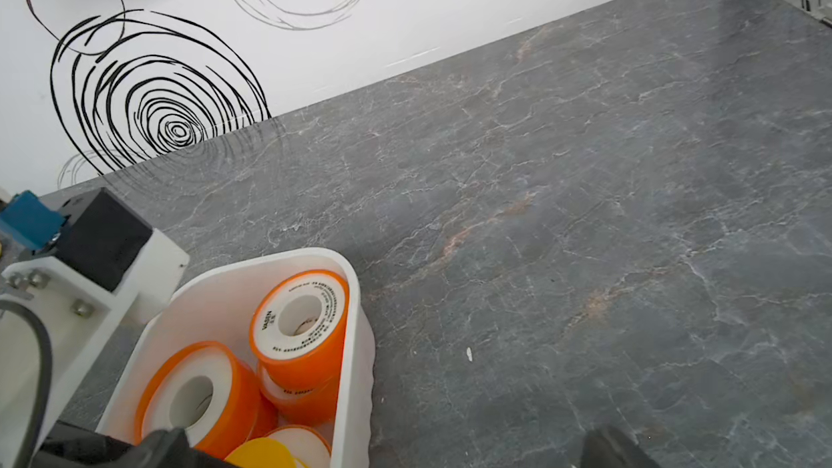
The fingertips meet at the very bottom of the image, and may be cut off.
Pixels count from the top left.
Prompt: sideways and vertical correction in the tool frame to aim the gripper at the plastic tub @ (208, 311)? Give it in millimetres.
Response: left by 136mm and down by 138mm

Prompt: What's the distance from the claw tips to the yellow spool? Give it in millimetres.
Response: 170mm

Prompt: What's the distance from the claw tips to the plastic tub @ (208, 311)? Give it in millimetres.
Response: 281mm

